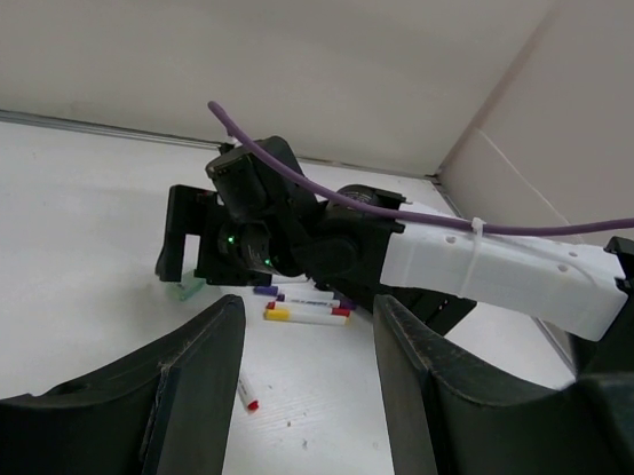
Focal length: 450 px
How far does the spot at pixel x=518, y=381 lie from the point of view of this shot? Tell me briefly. The depth is 0.076 m.
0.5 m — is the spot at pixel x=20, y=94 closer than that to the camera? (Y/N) N
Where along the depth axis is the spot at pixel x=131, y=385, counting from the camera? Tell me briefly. It's roughly 0.076 m from the lens.
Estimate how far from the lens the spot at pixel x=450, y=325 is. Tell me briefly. Somewhere near 0.600 m.
